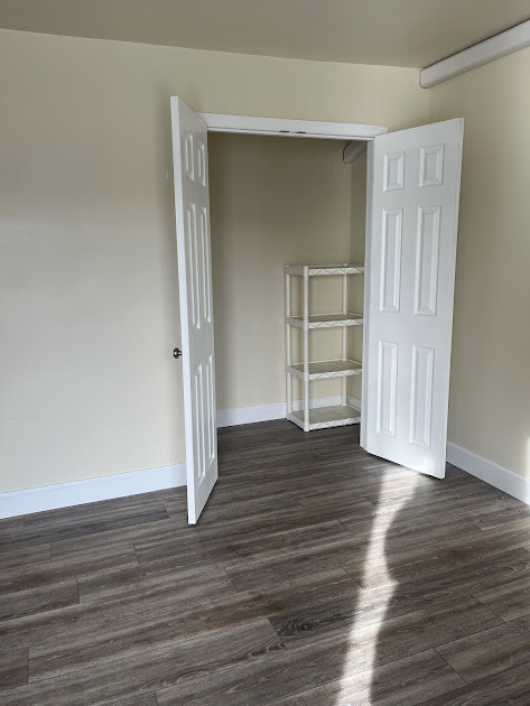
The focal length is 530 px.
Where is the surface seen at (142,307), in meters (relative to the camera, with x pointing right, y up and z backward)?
(-0.71, 0.26, -3.07)

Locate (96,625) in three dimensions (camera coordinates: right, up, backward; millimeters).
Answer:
(-668, -1085, -2093)

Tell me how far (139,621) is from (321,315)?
3.00m

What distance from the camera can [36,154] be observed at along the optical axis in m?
2.75

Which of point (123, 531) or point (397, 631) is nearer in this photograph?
point (397, 631)

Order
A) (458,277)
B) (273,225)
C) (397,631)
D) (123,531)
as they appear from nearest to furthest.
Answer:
(397,631)
(123,531)
(458,277)
(273,225)

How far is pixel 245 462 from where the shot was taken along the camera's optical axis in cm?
366

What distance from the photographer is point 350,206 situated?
14.9 ft

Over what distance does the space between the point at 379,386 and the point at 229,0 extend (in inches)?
92.9

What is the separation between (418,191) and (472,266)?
59 cm

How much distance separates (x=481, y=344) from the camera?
325cm

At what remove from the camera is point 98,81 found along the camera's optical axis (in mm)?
2797

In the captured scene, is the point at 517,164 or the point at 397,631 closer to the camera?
the point at 397,631

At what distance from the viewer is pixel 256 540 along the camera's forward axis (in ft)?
8.80

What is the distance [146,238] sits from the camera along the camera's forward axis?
3011mm

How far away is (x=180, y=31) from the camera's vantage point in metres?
2.69

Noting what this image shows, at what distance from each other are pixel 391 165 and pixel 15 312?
7.77ft

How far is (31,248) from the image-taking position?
2796 millimetres

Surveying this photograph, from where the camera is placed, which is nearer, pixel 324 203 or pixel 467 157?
pixel 467 157

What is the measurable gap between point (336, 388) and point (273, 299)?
1002 mm

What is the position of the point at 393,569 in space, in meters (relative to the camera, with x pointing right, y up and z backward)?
(0.59, -0.99, -2.41)

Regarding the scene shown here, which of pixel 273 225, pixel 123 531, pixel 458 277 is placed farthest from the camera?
pixel 273 225

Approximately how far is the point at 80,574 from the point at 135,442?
89 centimetres
